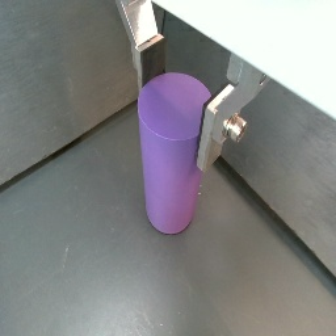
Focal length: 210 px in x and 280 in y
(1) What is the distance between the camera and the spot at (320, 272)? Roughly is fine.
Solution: Around 19 centimeters.
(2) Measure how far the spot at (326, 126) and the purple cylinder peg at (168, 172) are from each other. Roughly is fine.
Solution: About 15 centimeters apart.
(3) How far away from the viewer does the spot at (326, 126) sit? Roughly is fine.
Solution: Maybe 19 centimeters.
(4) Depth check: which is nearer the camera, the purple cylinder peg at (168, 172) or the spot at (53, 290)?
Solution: Closer: the purple cylinder peg at (168, 172)
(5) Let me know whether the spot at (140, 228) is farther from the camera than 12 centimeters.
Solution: Yes
